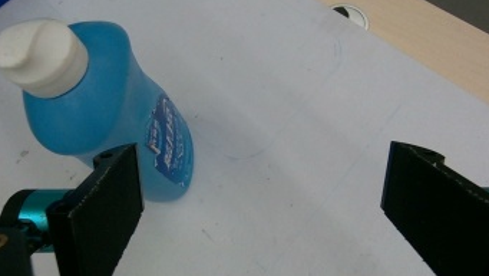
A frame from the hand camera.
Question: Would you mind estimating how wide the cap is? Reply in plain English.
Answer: Something like 3cm.

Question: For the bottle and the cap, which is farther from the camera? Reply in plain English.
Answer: Farther: the bottle

